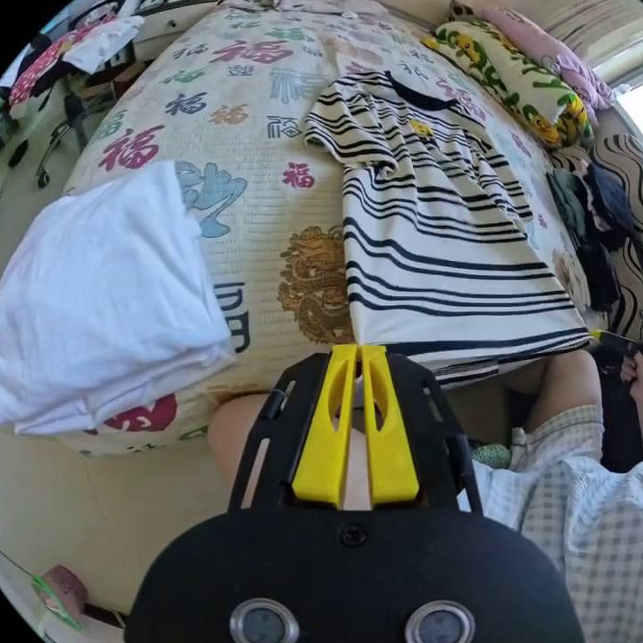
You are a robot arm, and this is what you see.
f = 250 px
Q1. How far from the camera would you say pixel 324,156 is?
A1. 34.0 cm.

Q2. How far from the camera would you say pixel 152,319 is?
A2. 16.0 cm.

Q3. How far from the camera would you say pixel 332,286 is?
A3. 29.9 cm.

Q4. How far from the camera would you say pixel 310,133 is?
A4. 33.5 cm.

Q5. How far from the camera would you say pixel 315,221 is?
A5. 31.8 cm.

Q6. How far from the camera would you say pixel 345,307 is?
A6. 29.4 cm.

